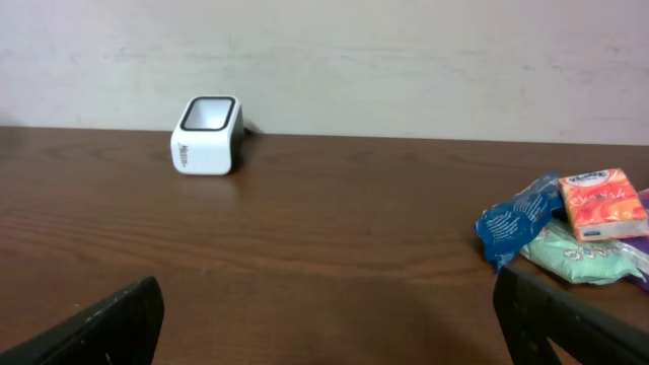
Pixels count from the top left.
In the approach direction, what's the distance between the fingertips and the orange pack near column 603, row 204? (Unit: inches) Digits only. 8.4
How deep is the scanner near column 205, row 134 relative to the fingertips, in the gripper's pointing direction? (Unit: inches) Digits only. 14.6
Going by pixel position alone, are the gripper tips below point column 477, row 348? no
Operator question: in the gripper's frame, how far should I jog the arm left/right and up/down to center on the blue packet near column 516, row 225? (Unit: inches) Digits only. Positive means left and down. -7.4, 3.9
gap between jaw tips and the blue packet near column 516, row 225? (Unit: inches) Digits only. 11.4
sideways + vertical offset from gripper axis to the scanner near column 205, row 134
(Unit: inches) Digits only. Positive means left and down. 6.5, 2.3
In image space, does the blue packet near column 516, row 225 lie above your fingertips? yes
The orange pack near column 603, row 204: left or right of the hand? right
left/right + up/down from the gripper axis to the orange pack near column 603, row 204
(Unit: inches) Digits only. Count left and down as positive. -10.9, 3.3
